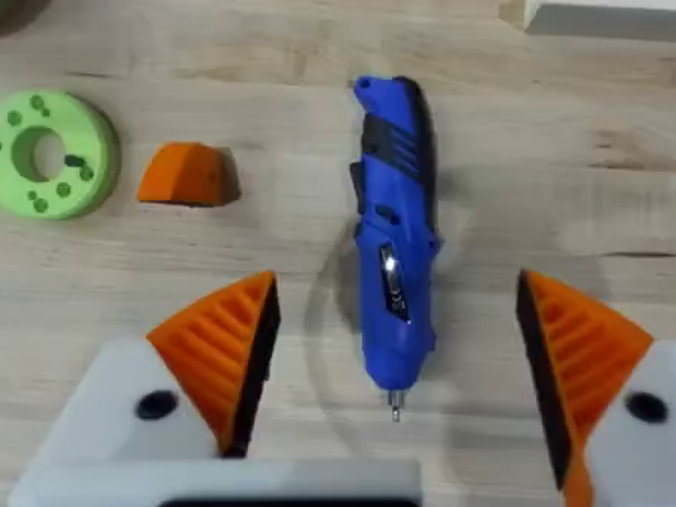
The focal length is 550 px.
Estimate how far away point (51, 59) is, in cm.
38.5
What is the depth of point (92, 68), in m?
0.385
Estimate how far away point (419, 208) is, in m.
0.350
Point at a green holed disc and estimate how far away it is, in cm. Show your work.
Position in the image: (38, 113)
Edges: (48, 91), (48, 218)
Span in pixels = 218 − 91 = 127 px
True span ≈ 8.5 cm
Distance = focal length × true span ÷ span in pixels = 550 × 8.5 ÷ 127 = 36.8 cm
